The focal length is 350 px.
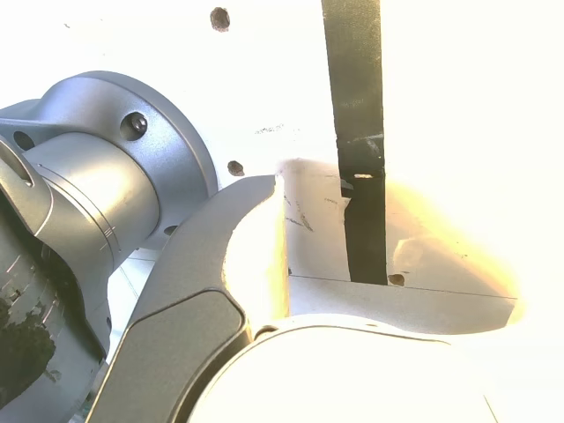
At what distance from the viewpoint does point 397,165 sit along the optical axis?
15.0 centimetres

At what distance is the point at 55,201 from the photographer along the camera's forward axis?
0.410ft

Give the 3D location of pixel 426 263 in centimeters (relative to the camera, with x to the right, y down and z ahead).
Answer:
(7.5, 2.6, 17.5)

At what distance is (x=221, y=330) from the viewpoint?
0.067 meters

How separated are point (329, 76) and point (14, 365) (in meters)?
0.149

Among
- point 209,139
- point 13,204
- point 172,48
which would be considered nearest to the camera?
point 13,204

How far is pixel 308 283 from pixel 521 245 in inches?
4.37

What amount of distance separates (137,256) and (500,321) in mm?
232

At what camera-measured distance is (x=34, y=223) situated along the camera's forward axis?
112 mm

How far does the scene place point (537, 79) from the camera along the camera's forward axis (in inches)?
4.59

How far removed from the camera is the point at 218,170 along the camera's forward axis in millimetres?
181

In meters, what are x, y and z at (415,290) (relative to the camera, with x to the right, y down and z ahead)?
(0.074, 0.043, 0.187)

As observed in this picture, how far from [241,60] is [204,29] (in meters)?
0.020

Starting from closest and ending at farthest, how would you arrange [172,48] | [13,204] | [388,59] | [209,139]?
[13,204] < [388,59] < [172,48] < [209,139]

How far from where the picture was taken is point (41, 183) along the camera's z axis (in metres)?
0.120

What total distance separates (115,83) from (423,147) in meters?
0.141

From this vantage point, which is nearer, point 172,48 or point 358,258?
point 172,48

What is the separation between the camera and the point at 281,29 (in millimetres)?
132

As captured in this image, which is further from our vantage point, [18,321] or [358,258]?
[358,258]

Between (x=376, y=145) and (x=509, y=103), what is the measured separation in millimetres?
49

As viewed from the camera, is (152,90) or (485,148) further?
(152,90)

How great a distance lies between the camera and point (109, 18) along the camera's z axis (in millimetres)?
151

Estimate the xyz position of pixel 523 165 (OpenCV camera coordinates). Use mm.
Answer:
(96, -18, 134)
